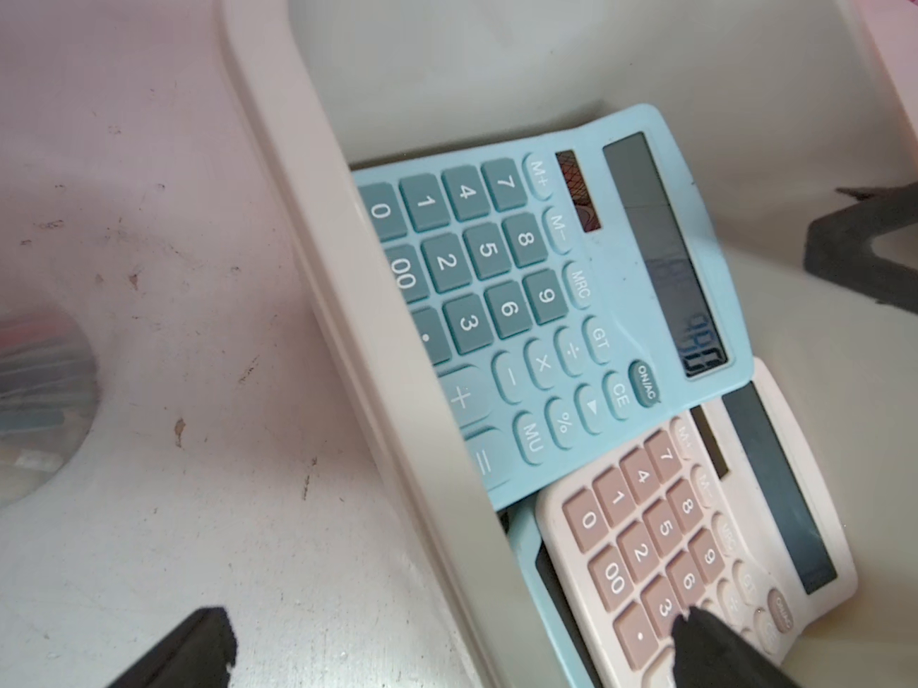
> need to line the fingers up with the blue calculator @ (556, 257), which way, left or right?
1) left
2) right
2
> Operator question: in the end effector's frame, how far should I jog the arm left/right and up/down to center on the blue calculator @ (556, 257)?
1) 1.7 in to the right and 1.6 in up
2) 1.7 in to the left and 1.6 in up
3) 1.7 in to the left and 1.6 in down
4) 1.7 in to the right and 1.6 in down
1
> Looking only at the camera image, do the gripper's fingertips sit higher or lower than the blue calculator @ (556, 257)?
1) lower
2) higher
1
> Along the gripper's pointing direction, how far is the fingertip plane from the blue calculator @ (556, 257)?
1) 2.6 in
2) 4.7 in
2
